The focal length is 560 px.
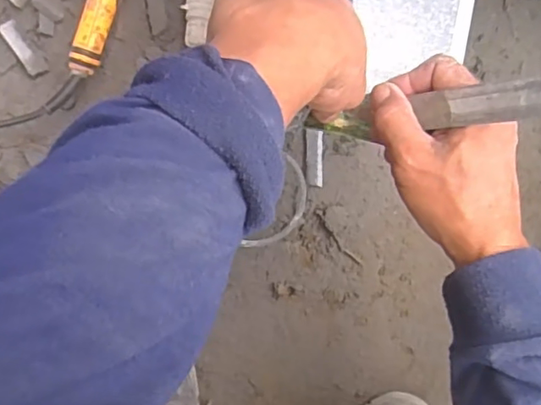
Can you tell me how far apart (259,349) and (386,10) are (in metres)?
0.409

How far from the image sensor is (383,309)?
0.650 meters

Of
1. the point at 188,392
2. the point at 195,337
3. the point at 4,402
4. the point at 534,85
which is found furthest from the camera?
the point at 188,392

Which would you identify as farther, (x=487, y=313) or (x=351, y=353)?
(x=351, y=353)

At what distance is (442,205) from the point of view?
33.3 centimetres

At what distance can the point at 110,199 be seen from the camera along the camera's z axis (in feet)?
0.592

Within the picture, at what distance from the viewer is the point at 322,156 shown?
64.0 centimetres

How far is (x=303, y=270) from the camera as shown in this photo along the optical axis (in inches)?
25.68

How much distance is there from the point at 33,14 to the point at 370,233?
1.485 ft

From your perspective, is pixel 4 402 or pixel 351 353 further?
pixel 351 353

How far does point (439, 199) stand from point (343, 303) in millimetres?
342

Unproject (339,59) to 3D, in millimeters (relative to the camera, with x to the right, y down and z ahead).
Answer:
(35, -72, 280)

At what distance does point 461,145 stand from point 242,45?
0.152 meters

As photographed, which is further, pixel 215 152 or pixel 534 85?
pixel 534 85

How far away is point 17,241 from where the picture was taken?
0.541 ft

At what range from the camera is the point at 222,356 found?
659 mm

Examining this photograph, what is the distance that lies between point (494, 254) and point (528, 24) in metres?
0.418

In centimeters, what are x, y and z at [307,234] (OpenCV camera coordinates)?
(4.4, 3.8, 64.9)

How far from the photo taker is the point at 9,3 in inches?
25.14

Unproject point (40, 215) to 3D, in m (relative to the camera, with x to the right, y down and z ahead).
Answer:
(-0.070, 0.004, 0.173)

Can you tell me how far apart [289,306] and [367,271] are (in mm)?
100

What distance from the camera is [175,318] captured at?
0.608 ft

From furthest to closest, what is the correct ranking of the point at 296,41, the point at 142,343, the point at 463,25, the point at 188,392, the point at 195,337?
the point at 188,392 → the point at 463,25 → the point at 296,41 → the point at 195,337 → the point at 142,343
